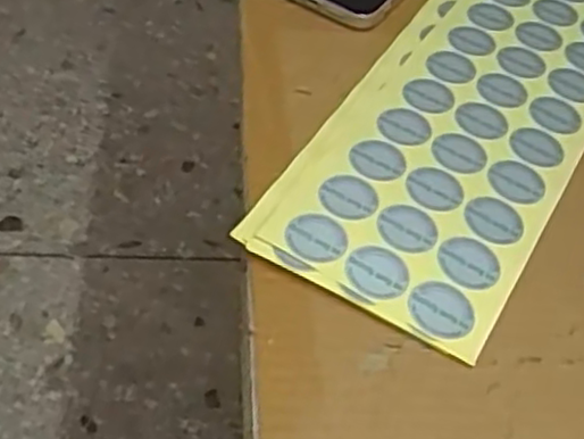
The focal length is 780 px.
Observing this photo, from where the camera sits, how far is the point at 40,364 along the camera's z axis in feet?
3.554

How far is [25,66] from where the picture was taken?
1.419 meters

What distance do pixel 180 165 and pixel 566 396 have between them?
3.513 ft

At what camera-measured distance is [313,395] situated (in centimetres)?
29.6

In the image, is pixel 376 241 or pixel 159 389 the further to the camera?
pixel 159 389

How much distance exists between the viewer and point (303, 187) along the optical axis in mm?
352

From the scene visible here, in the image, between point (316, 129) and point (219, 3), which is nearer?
point (316, 129)

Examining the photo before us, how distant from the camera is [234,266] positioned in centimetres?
119.7

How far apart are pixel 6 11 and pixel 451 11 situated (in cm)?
129.5

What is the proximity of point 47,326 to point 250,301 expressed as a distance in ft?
2.867

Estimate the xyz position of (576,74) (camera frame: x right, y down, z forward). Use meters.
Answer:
(0.153, -0.078, 0.431)

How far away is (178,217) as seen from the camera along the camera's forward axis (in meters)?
1.253

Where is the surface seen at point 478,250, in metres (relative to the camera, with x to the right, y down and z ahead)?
(0.079, 0.013, 0.341)

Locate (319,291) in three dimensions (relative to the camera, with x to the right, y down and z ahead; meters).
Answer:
(0.011, 0.029, 0.321)

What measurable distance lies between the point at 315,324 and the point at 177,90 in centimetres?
118.1

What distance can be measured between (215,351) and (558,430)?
868mm

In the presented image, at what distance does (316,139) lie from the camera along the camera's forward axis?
372 mm

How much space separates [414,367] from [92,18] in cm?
140.1

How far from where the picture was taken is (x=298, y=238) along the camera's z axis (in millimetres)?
331

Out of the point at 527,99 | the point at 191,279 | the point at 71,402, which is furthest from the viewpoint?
the point at 191,279

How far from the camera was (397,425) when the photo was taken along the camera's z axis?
11.43 inches

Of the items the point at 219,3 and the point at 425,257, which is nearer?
the point at 425,257

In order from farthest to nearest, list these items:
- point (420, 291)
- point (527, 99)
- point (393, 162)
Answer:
point (527, 99)
point (393, 162)
point (420, 291)
